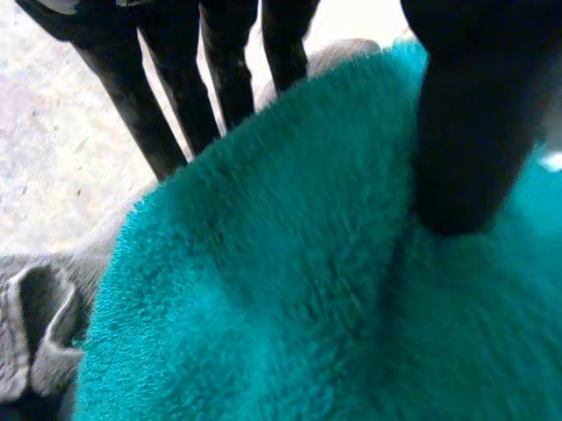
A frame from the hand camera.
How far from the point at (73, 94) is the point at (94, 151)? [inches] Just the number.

3.3

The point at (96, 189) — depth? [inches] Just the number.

20.8

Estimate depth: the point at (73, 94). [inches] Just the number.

19.7

